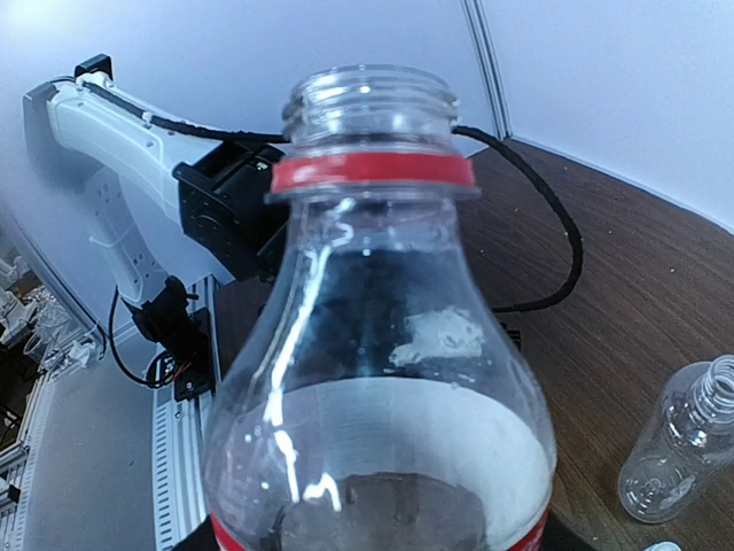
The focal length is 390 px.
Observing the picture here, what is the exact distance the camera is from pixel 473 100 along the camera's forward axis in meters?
0.785

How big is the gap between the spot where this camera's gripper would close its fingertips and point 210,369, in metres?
0.502

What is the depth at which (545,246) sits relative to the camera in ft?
1.634

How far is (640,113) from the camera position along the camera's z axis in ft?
1.539

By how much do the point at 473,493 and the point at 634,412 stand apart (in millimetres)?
342

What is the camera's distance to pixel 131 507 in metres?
0.367

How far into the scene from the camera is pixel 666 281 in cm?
37.5

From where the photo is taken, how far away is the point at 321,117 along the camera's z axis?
0.058m

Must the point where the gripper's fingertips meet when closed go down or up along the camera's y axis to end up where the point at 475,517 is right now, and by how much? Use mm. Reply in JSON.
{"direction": "up", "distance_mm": 18}

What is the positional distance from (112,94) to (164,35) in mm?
379

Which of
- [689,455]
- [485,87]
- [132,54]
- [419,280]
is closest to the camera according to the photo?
[419,280]

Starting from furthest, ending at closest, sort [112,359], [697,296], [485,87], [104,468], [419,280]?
[485,87], [112,359], [104,468], [697,296], [419,280]

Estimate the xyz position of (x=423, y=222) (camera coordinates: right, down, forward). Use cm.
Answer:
(0.8, -0.8, 6.1)

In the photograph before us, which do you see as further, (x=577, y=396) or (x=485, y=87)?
(x=485, y=87)

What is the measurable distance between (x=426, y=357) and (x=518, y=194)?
24.47 inches

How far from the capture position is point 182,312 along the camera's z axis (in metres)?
0.521

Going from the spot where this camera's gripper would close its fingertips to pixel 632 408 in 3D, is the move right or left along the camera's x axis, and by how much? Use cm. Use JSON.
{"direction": "right", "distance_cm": 24.0}

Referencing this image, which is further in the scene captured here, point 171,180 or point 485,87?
point 485,87

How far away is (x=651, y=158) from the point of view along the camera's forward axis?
49.1 centimetres

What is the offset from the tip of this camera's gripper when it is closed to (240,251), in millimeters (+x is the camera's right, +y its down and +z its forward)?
(-81, -67, 133)

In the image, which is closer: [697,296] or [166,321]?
[697,296]

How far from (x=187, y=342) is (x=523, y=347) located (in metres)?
0.463

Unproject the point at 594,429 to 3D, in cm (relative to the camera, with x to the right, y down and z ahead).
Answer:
(20.0, 14.1, 29.3)

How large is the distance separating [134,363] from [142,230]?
0.250 metres

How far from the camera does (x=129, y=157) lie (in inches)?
9.09

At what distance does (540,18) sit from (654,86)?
0.247 meters

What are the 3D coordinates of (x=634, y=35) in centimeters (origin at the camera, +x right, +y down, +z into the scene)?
(37.8, -34.4, 39.9)
